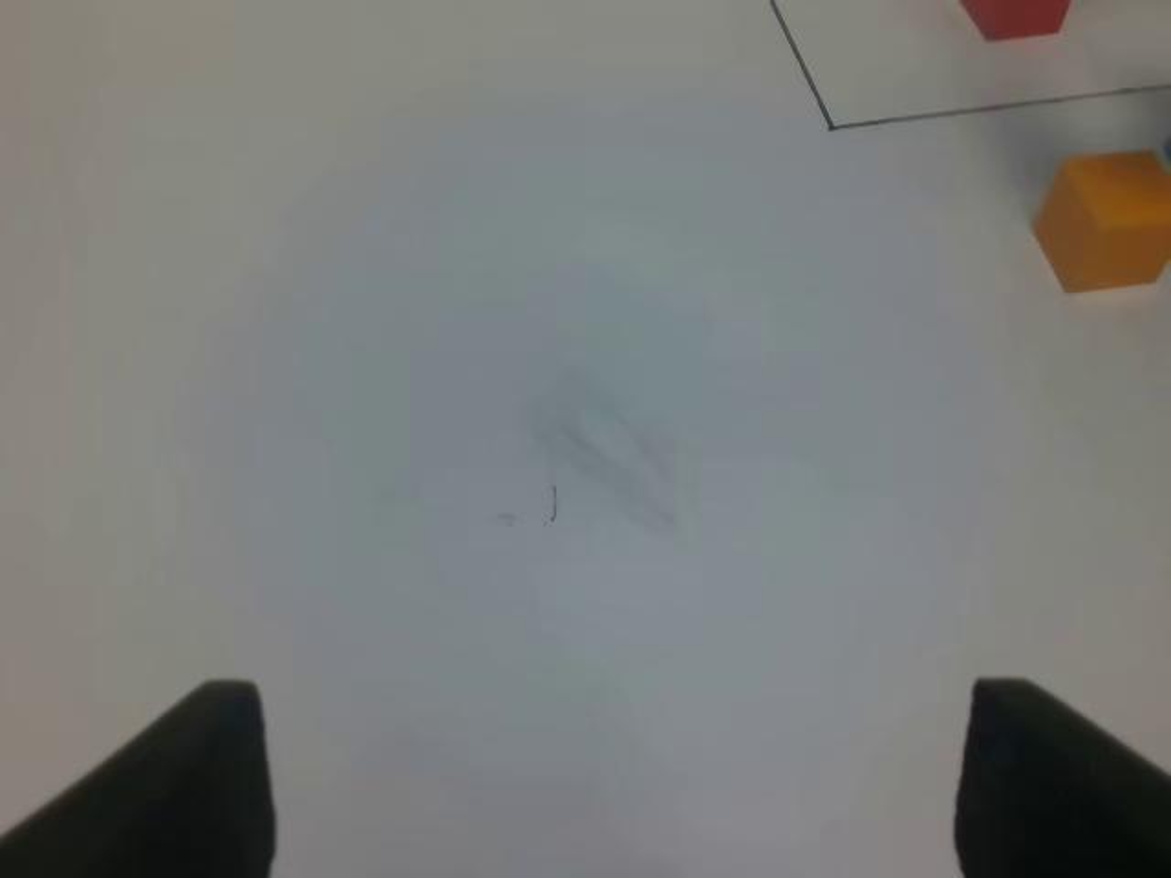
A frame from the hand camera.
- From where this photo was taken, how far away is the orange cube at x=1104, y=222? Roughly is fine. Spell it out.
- four hundred forty-two millimetres
